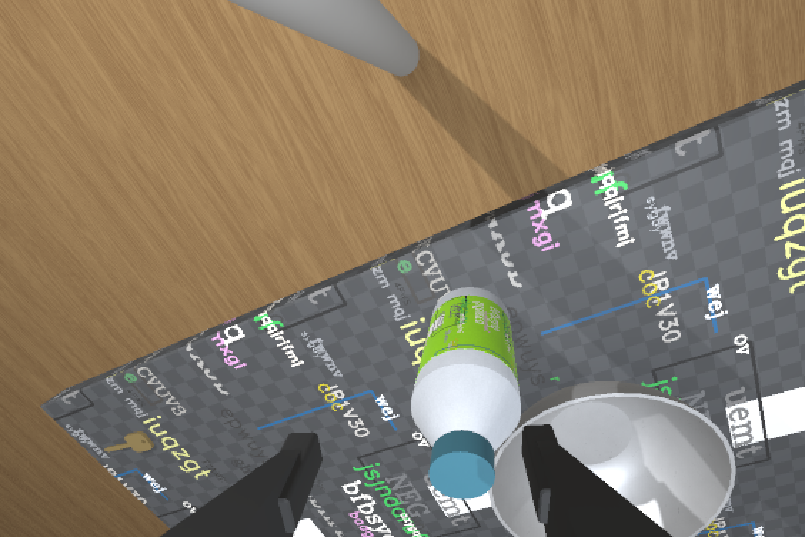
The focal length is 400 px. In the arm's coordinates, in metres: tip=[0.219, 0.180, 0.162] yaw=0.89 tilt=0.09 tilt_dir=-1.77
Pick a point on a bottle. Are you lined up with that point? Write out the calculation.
Bottle: pixel (467, 390)
Spot straight below the gripper: (457, 249)
Error right in the picture ~ 0.010 m
Error up in the picture ~ -0.037 m
Picture right, in the arm's axes = (cos(yaw), sin(yaw)) = (cos(0.89), sin(0.89)) = (0.629, 0.777)
Picture up, in the arm's axes = (-sin(yaw), cos(yaw)) = (-0.777, 0.629)
Move = error right * picture right + error up * picture up = 0.010 * (0.629, 0.777) + (-0.037) * (-0.777, 0.629) = (0.035, -0.016) m
Target = tip + move = (0.219, 0.180) + (0.035, -0.016) = (0.254, 0.164) m
Length of the move = sqrt(0.035**2 + (-0.016)**2) = 0.038 m
Lined up (within 0.02 m)? 0.038 >= 0.02, so no
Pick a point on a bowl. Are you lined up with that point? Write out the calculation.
Bowl: pixel (624, 453)
Spot straight below the gripper: (457, 249)
Error right in the picture ~ 0.145 m
Error up in the picture ~ -0.187 m
Picture right, in the arm's axes = (cos(yaw), sin(yaw)) = (cos(0.89), sin(0.89)) = (0.629, 0.777)
Picture up, in the arm's axes = (-sin(yaw), cos(yaw)) = (-0.777, 0.629)
Move = error right * picture right + error up * picture up = 0.145 * (0.629, 0.777) + (-0.187) * (-0.777, 0.629) = (0.237, -0.005) m
Target = tip + move = (0.219, 0.180) + (0.237, -0.005) = (0.456, 0.175) m
Length of the move = sqrt(0.237**2 + (-0.005)**2) = 0.237 m
Lined up (within 0.02 m)? 0.237 >= 0.02, so no
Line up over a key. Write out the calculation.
Key: pixel (134, 442)
Spot straight below the gripper: (457, 249)
Error right in the picture ~ -0.316 m
Error up in the picture ~ -0.193 m
Picture right, in the arm's axes = (cos(yaw), sin(yaw)) = (cos(0.89), sin(0.89)) = (0.629, 0.777)
Picture up, in the arm's axes = (-sin(yaw), cos(yaw)) = (-0.777, 0.629)
Move = error right * picture right + error up * picture up = -0.316 * (0.629, 0.777) + (-0.193) * (-0.777, 0.629) = (-0.049, -0.367) m
Target = tip + move = (0.219, 0.180) + (-0.049, -0.367) = (0.170, -0.187) m
Length of the move = sqrt((-0.049)**2 + (-0.367)**2) = 0.370 m
Lined up before the move (within 0.02 m)? 0.370 >= 0.02, so no
